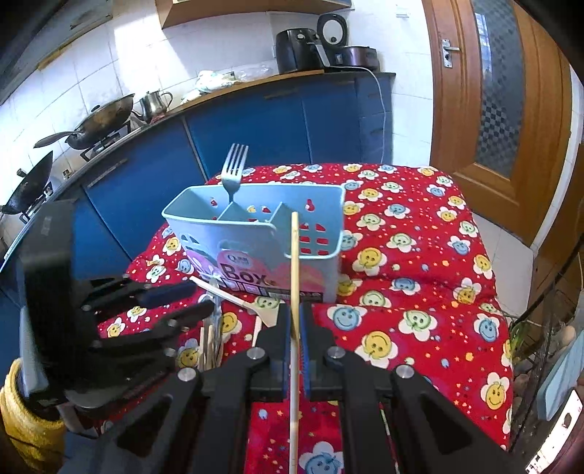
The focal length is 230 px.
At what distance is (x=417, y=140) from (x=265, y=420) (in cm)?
156.7

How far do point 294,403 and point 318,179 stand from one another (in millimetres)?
390

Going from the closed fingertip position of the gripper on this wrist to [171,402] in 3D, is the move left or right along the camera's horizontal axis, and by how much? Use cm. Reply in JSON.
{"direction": "left", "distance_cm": 3.9}

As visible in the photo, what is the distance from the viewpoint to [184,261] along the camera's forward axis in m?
0.34

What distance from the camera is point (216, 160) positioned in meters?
0.69

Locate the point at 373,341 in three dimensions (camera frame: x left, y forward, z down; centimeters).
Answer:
(-7.6, 19.0, 8.3)

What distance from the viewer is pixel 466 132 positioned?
2.713 feet

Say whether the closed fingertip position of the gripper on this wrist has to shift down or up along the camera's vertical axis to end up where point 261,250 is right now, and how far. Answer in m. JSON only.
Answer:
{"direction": "up", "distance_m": 0.039}

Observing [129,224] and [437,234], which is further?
[129,224]

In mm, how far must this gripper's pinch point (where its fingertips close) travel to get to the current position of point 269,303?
120

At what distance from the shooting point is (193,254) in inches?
9.38

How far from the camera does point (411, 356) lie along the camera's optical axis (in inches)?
6.65

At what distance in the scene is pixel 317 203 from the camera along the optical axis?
0.22 m

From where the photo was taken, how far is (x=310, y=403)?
0.16 metres

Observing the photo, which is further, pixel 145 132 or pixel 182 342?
pixel 145 132

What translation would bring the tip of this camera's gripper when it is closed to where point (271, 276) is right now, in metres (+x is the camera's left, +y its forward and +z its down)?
(0.022, 0.093, -0.013)

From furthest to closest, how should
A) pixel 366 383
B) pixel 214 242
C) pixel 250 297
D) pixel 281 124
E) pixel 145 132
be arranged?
pixel 281 124
pixel 145 132
pixel 250 297
pixel 214 242
pixel 366 383

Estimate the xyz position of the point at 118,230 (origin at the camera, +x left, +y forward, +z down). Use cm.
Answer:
(56.8, 56.6, -7.6)

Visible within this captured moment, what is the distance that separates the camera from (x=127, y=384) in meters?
0.08

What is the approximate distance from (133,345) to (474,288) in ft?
1.12

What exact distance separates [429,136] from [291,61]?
923mm

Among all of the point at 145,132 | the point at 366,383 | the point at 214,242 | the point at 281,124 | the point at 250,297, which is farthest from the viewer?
the point at 281,124

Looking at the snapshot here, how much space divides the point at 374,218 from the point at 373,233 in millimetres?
34

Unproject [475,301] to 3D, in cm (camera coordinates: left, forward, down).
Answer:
(-23.1, 20.7, 6.1)

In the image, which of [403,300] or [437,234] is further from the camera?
[437,234]

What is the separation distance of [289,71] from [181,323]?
123.6 centimetres

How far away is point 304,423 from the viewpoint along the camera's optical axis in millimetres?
148
